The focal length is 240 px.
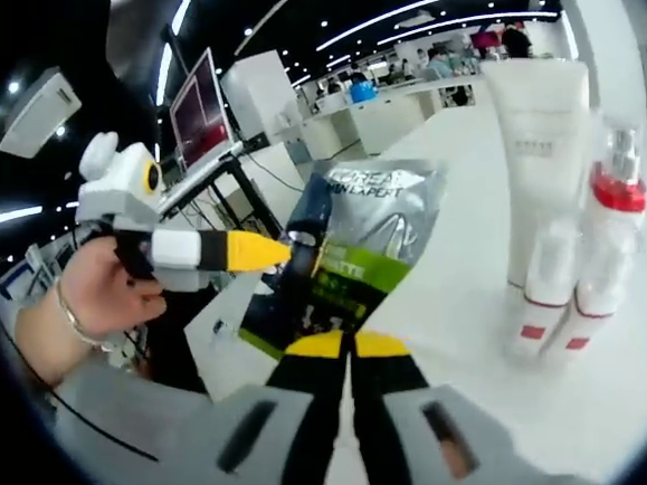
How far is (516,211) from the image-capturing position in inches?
4.17

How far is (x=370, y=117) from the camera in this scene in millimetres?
2537

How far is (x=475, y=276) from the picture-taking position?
19.5cm

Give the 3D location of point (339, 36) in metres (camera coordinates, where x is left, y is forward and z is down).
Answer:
(-0.222, 3.838, -4.741)

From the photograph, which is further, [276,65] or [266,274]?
[276,65]

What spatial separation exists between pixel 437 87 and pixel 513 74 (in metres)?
2.617

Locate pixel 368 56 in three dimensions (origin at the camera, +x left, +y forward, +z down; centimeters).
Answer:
(-96.9, 425.6, -447.7)

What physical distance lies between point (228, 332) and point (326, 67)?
20.356ft

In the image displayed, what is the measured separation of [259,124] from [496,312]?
14.837ft

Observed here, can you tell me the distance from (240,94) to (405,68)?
11.579 feet

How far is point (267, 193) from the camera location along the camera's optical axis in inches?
76.32

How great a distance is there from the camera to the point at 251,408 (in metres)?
0.053

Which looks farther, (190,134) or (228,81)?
(228,81)

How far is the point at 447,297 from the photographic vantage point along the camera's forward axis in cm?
19.6

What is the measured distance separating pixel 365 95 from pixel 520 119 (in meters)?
3.051

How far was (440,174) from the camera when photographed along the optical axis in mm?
116

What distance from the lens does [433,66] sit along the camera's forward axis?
2683 millimetres

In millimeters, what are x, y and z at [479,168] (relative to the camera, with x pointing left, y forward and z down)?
(-279, 337, -131)

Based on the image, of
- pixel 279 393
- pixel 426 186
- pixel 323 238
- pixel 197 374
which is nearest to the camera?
pixel 279 393

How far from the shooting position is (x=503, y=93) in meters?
0.072

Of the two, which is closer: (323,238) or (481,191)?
(323,238)

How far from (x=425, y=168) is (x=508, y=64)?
8.1cm

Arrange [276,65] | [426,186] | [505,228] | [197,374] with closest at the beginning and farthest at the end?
1. [426,186]
2. [505,228]
3. [197,374]
4. [276,65]
